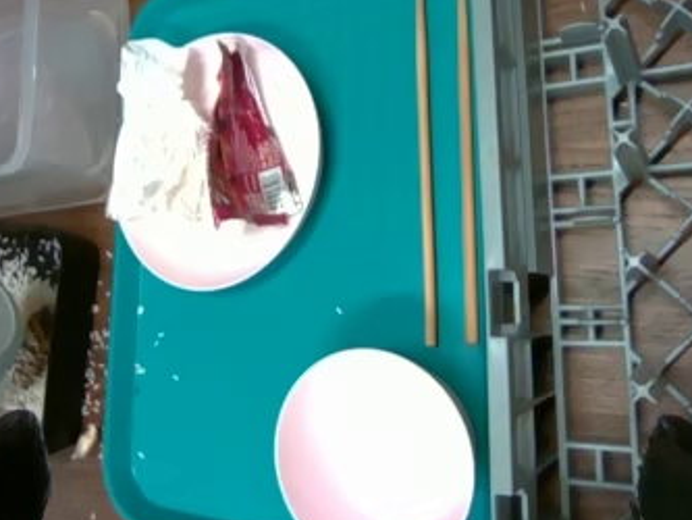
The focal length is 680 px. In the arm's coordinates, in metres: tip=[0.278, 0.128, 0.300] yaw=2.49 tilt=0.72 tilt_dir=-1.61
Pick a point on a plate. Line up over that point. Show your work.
Plate: pixel (196, 256)
Going straight down, the gripper lands at: (595, 341)
Gap right in the picture ≈ -0.274 m
Gap up in the picture ≈ 0.051 m
Picture right, in the arm's axes = (cos(yaw), sin(yaw)) = (cos(2.49), sin(2.49)) = (-0.795, 0.606)
Picture up, in the arm's axes = (-sin(yaw), cos(yaw)) = (-0.606, -0.795)
Move = gap right × picture right + gap up × picture up = -0.274 × (-0.795, 0.606) + 0.051 × (-0.606, -0.795) = (0.187, -0.207) m
Goal = tip + move = (0.278, 0.128) + (0.187, -0.207) = (0.465, -0.079) m
Length of the move = √(0.187² + (-0.207)²) = 0.279 m
Lined up before the move (within 0.02 m)? 0.279 ≥ 0.02, so no
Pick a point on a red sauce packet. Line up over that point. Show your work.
Red sauce packet: pixel (252, 184)
Going straight down, the gripper lands at: (595, 341)
Gap right in the picture ≈ -0.219 m
Gap up in the picture ≈ 0.099 m
Picture right, in the arm's axes = (cos(yaw), sin(yaw)) = (cos(2.49), sin(2.49)) = (-0.795, 0.606)
Picture up, in the arm's axes = (-sin(yaw), cos(yaw)) = (-0.606, -0.795)
Move = gap right × picture right + gap up × picture up = -0.219 × (-0.795, 0.606) + 0.099 × (-0.606, -0.795) = (0.114, -0.211) m
Goal = tip + move = (0.278, 0.128) + (0.114, -0.211) = (0.392, -0.083) m
Length of the move = √(0.114² + (-0.211)²) = 0.240 m
Lined up before the move (within 0.02 m)? 0.240 ≥ 0.02, so no
